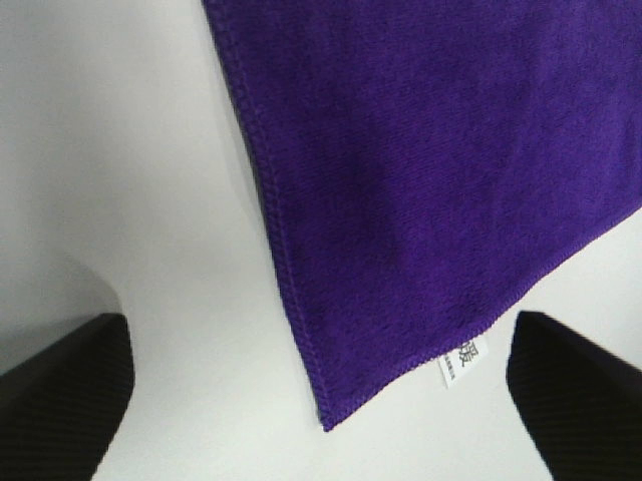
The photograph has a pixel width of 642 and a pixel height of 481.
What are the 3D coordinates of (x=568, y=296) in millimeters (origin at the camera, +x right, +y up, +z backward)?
(117, -36, -234)

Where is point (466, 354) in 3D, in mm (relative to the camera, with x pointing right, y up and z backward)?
(56, -52, -190)

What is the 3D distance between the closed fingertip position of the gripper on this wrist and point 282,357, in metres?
0.03

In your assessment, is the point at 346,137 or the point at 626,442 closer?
the point at 626,442

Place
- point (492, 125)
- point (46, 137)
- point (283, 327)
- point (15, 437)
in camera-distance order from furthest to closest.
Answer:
point (492, 125) > point (283, 327) > point (46, 137) > point (15, 437)

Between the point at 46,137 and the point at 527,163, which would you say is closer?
the point at 46,137

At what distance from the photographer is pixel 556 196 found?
220 millimetres

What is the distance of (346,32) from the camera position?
0.14 meters

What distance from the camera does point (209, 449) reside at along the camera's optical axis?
0.13 metres

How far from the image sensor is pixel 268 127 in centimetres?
13.0

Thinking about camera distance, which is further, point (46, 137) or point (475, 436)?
point (475, 436)

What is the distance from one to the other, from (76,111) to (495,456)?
0.670ft

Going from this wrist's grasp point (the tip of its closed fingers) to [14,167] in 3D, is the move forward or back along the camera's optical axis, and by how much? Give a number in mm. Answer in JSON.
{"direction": "back", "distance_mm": 24}

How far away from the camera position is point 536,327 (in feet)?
0.35

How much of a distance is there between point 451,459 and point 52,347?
0.518 ft

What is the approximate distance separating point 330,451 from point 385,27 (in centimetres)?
13.2

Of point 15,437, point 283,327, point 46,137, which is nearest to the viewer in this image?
point 15,437

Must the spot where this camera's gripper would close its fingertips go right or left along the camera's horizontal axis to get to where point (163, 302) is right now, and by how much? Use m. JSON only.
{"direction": "left", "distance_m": 0.037}

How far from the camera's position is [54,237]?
0.340 ft

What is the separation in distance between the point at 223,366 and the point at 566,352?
0.08 metres

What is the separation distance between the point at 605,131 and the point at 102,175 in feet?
0.74

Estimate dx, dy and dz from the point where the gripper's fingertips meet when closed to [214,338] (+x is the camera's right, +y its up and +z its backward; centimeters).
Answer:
(-2.7, 0.1, -0.8)

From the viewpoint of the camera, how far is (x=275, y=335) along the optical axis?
0.14 m

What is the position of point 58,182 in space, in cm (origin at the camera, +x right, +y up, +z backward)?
(-5.3, 0.7, -10.2)

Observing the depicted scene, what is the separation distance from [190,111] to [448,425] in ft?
0.49

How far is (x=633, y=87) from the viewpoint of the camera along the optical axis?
0.818 feet

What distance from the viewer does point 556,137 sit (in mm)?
213
